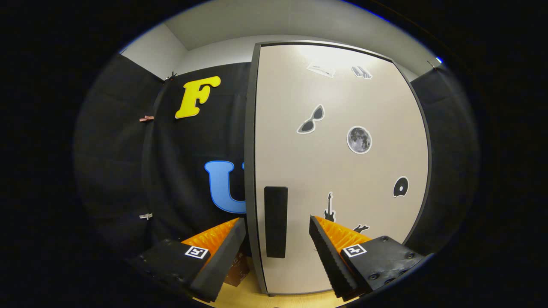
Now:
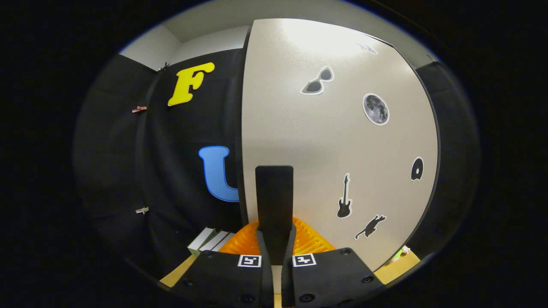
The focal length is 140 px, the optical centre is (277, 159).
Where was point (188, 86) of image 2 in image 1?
[195, 99]
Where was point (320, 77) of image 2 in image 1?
[313, 116]
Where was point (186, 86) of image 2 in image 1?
[193, 99]
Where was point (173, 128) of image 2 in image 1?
[180, 140]
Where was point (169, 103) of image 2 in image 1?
[177, 116]
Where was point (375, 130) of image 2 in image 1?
[357, 158]
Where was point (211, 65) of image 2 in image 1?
[217, 79]
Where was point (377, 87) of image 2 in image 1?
[363, 118]
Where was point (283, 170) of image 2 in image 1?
[281, 190]
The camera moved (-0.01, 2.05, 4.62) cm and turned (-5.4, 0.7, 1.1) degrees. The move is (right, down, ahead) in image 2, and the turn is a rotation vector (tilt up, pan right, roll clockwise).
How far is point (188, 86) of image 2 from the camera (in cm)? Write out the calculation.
Match in image 1: (195, 99)
Lens distortion: too large to triangulate
Depth by eye ≈ 58.1 cm
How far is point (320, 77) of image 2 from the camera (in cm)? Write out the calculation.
Match in image 1: (313, 116)
Lens distortion: too large to triangulate
Depth by eye ≈ 12.9 cm
